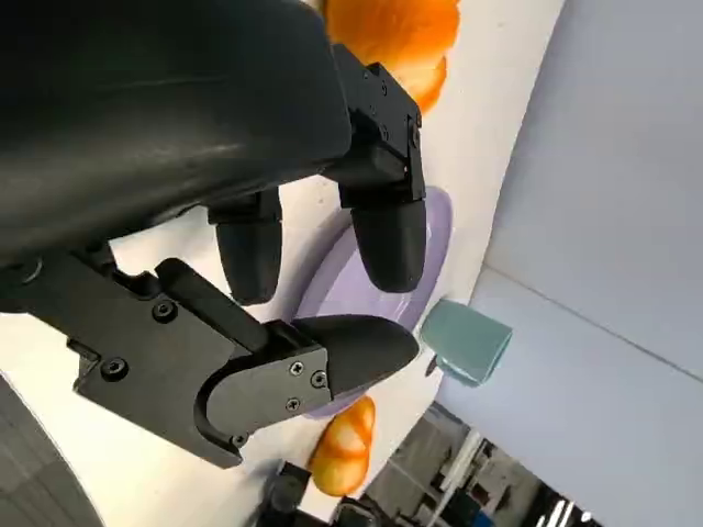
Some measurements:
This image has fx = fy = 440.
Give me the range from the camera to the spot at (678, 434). 55.8cm
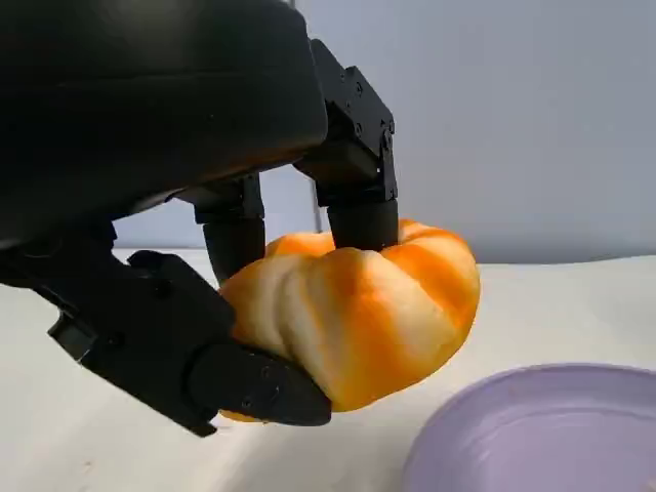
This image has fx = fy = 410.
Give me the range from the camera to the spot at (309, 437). 22.7cm
